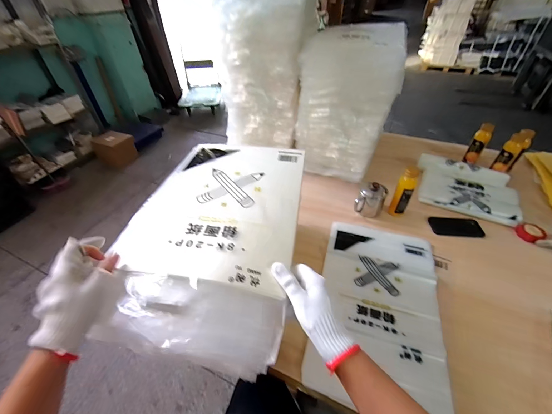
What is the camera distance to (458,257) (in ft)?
2.291

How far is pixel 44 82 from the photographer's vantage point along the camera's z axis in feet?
6.385

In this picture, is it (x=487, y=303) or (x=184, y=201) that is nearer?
(x=184, y=201)

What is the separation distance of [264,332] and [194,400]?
1.116m

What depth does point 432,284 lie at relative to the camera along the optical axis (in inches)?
24.84

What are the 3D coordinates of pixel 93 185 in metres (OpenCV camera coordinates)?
(-1.514, -0.182, 2.049)

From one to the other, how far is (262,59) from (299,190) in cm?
49.7

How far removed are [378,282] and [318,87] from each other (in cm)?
58.3

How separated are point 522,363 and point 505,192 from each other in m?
0.561

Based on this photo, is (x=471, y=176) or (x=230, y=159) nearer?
(x=230, y=159)

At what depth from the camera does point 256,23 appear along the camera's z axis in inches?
26.75

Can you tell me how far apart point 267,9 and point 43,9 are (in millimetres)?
2291

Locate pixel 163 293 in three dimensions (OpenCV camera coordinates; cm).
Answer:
(-14.9, 11.5, 32.9)

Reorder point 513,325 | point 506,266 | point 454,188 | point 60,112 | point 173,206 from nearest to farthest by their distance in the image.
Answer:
point 173,206
point 513,325
point 506,266
point 454,188
point 60,112

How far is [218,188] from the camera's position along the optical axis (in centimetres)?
48.9

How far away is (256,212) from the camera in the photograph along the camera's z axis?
0.438 meters

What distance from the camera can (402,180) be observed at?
29.66 inches

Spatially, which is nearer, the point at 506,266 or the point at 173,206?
the point at 173,206

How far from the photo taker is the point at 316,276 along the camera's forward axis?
36.9 centimetres

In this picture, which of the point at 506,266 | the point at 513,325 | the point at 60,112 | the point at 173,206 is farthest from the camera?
the point at 60,112

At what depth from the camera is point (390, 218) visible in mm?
811

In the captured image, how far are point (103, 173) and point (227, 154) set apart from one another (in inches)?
79.49

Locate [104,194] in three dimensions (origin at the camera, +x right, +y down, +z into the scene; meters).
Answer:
(-1.438, -0.107, 2.080)
